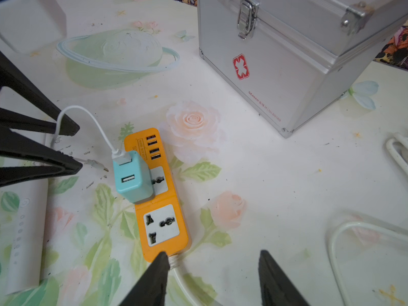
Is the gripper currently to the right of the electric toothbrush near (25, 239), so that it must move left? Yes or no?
yes
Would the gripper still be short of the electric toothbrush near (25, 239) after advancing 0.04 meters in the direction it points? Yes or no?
yes
